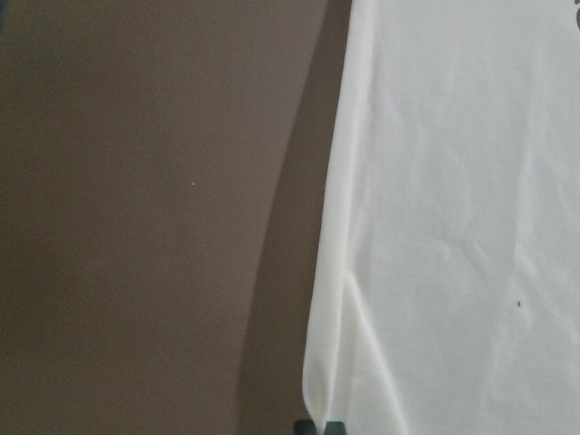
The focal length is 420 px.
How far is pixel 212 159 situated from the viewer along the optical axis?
0.18m

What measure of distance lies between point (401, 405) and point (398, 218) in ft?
0.28

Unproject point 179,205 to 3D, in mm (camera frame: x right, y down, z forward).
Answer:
(-46, -6, 177)

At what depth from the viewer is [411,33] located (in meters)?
0.22

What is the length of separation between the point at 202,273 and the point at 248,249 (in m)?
0.02

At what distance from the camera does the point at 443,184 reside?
0.690 feet

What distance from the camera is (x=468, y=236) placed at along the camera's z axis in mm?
210

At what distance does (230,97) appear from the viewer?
19.0 centimetres

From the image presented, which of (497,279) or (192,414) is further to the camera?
(497,279)

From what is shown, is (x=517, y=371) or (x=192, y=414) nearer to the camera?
(x=192, y=414)

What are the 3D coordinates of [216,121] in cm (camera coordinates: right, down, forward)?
(-3.3, -4.3, 18.7)

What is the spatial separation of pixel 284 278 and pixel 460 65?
0.15 meters

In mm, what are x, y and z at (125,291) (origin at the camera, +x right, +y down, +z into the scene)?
(-65, 28, 167)

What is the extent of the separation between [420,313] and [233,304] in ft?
0.29

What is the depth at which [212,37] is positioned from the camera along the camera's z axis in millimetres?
192

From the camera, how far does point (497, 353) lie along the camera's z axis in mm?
204

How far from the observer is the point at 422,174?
20.8 cm

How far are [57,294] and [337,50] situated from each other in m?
0.17

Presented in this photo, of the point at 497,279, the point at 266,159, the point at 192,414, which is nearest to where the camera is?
the point at 192,414

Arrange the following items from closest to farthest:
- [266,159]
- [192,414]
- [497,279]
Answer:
[192,414], [266,159], [497,279]

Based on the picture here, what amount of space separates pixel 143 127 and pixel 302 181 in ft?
0.24

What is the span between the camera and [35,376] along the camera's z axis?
155 millimetres

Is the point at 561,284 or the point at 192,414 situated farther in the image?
the point at 561,284
